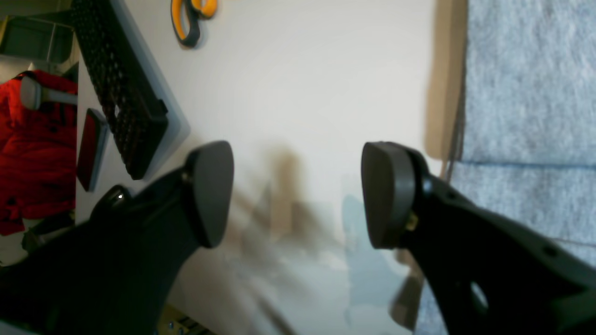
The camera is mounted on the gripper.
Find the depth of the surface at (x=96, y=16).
approximately 14.4 inches
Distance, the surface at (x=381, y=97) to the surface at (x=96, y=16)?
approximately 17.2 inches
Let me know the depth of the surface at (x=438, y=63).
approximately 6.8 inches
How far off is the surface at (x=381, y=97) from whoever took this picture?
approximately 7.6 inches
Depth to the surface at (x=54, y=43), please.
approximately 83.8 inches
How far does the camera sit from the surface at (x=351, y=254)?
approximately 8.3 inches
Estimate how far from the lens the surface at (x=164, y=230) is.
approximately 2.8 inches
